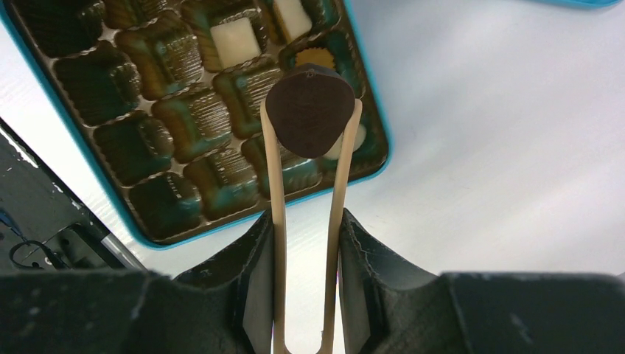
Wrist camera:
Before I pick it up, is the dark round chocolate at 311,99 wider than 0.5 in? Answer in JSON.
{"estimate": true}
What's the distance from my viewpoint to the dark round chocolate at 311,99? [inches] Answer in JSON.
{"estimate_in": 4.3}
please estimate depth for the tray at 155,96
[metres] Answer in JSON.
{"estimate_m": 0.204}
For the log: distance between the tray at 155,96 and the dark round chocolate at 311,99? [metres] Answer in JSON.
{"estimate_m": 0.140}
